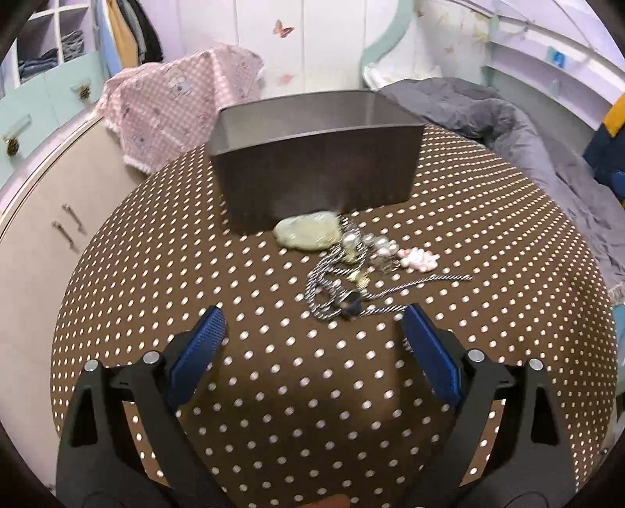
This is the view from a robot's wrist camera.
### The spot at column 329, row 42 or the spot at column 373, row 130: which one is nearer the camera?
I'd say the spot at column 373, row 130.

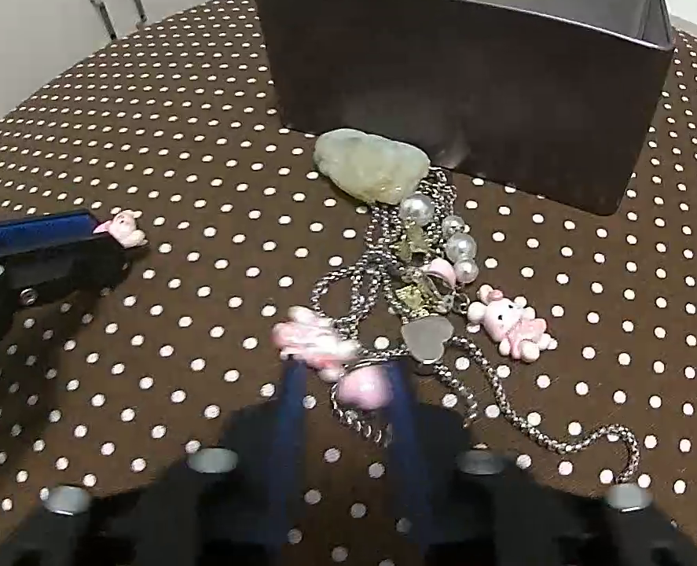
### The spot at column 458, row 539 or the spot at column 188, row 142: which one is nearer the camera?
I'd say the spot at column 458, row 539.

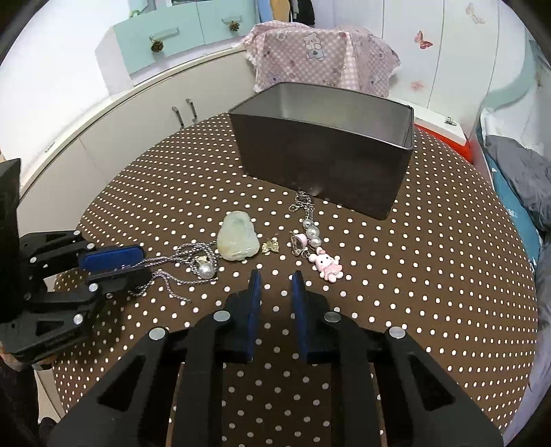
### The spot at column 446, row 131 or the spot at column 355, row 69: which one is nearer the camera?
I'd say the spot at column 355, row 69.

